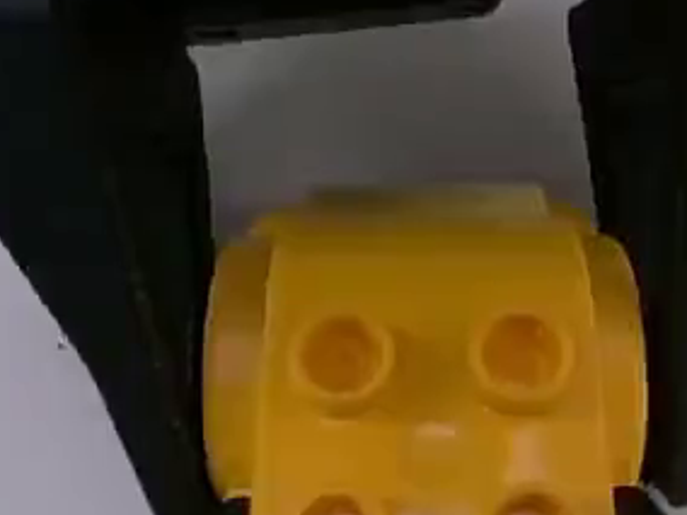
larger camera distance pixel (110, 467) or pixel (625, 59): Pixel (110, 467)
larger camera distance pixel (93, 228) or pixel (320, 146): Pixel (320, 146)
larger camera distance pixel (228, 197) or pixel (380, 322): Pixel (228, 197)
